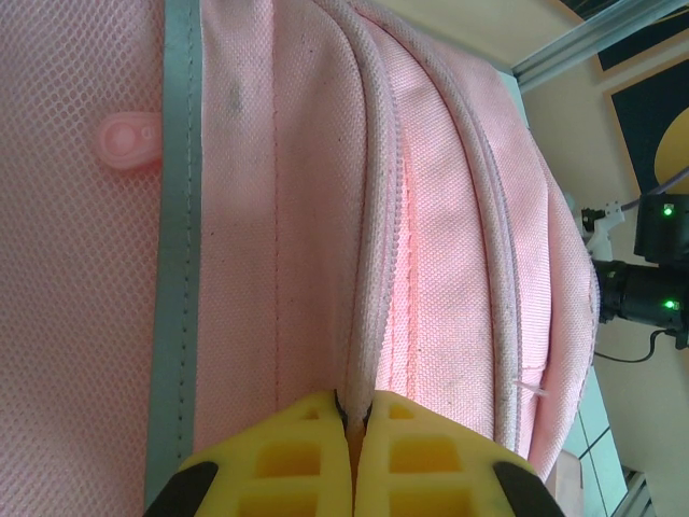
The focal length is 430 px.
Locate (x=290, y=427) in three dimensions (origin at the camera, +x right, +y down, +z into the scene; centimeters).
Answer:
(-0.9, 2.9, 7.5)

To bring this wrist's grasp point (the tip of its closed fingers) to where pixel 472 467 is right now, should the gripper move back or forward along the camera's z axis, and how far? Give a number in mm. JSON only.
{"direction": "back", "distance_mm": 31}

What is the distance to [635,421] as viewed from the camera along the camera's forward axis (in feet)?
2.28

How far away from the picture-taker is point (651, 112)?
2.179ft

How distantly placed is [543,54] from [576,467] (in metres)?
0.67

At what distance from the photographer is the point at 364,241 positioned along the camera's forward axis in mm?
90

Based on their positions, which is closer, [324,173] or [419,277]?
[324,173]

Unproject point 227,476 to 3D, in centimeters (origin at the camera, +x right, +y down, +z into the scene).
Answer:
(-1.6, 3.1, 6.0)

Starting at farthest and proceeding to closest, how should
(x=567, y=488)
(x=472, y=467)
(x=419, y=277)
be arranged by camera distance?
(x=567, y=488)
(x=419, y=277)
(x=472, y=467)

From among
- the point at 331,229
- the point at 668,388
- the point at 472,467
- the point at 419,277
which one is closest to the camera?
the point at 472,467

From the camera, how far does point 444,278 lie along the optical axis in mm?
126

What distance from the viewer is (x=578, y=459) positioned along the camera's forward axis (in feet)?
1.91

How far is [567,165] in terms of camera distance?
0.75 meters

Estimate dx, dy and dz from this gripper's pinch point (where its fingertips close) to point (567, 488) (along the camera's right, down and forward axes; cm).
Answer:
(28.6, 25.6, 44.4)

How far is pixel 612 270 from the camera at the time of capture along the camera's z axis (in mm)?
422

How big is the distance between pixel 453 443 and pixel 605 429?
2.435 feet

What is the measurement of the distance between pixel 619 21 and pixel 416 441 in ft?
2.76

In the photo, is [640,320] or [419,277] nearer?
[419,277]

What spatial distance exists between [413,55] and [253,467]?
0.12m

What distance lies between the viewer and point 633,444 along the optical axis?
0.70 meters

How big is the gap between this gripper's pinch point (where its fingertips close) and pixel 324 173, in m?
0.06

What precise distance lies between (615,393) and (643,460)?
4.36 inches

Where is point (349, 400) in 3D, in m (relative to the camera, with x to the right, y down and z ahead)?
(0.001, 0.027, 0.083)

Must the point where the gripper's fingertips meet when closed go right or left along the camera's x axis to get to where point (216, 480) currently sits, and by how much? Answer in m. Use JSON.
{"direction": "left", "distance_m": 0.019}

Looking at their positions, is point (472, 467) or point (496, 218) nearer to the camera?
point (472, 467)

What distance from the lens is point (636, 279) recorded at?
403 mm

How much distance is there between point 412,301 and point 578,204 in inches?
29.59
